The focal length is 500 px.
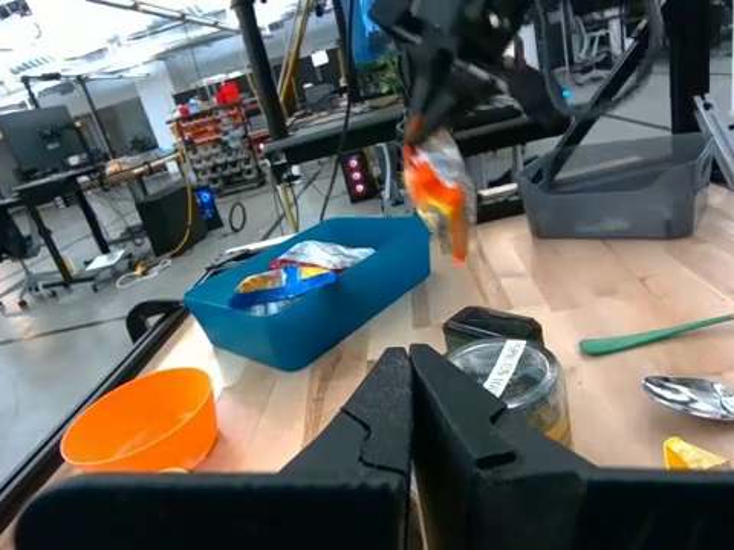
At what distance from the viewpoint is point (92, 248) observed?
4.617 meters

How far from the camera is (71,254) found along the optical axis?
462.3 centimetres

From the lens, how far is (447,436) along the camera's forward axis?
7.0 centimetres

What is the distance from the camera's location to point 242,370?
504 millimetres

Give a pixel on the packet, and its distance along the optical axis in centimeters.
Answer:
[435,184], 44.1 centimeters

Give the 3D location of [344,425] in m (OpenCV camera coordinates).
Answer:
(-0.003, 0.021, 0.069)

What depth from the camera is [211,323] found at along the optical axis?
534 mm

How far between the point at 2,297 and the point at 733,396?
5.337 metres

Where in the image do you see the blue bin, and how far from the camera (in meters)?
(311, 312), 0.475 meters

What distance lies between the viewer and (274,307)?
1.648 ft

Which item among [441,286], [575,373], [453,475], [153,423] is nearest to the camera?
[453,475]

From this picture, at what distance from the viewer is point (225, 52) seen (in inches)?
183.53

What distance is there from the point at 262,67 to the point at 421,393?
1.265m

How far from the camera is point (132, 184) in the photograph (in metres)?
4.490

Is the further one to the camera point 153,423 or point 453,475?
point 153,423

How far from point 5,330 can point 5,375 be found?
935 millimetres

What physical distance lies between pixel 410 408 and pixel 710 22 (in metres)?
0.770

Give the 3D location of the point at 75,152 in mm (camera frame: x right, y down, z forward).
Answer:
(-2360, -996, 3953)

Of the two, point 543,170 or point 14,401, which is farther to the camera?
point 14,401
